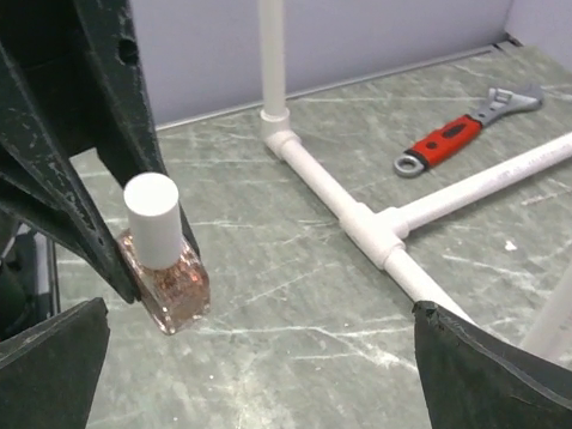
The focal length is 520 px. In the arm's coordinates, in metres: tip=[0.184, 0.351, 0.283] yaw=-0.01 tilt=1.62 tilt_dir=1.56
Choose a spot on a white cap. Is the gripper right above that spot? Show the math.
White cap: pixel (152, 192)
Where the gripper would land: below the picture
Error right in the picture ≈ -0.029 m
Error up in the picture ≈ 0.026 m
Picture right, in the arm's axes = (cos(yaw), sin(yaw)) = (cos(-0.01), sin(-0.01)) = (1.000, -0.010)
Picture up, in the arm's axes = (-sin(yaw), cos(yaw)) = (0.010, 1.000)
Move = error right * picture right + error up * picture up = -0.029 * (1.000, -0.010) + 0.026 * (0.010, 1.000) = (-0.029, 0.026) m
Target = tip + move = (0.184, 0.351) + (-0.029, 0.026) = (0.155, 0.377) m
Length of the move = sqrt((-0.029)^2 + 0.026^2) = 0.039 m
Lined up (within 0.02 m)? 0.039 >= 0.02, so no
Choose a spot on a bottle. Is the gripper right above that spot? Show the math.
Bottle: pixel (163, 259)
Where the gripper would land: below the picture
Error right in the picture ≈ -0.030 m
Error up in the picture ≈ 0.021 m
Picture right, in the arm's axes = (cos(yaw), sin(yaw)) = (cos(-0.01), sin(-0.01)) = (1.000, -0.010)
Picture up, in the arm's axes = (-sin(yaw), cos(yaw)) = (0.010, 1.000)
Move = error right * picture right + error up * picture up = -0.030 * (1.000, -0.010) + 0.021 * (0.010, 1.000) = (-0.030, 0.021) m
Target = tip + move = (0.184, 0.351) + (-0.030, 0.021) = (0.154, 0.372) m
Length of the move = sqrt((-0.030)^2 + 0.021^2) = 0.037 m
Lined up (within 0.02 m)? 0.037 >= 0.02, so no
